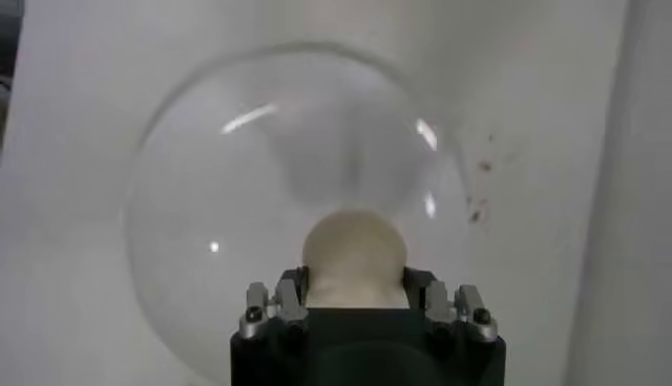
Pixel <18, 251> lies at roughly 0.294 meters from the camera.
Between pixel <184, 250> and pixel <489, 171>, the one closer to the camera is pixel <184, 250>.
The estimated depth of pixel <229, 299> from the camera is 0.325 meters.
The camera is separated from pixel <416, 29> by 0.354 meters.
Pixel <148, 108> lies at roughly 0.310 meters from the camera.
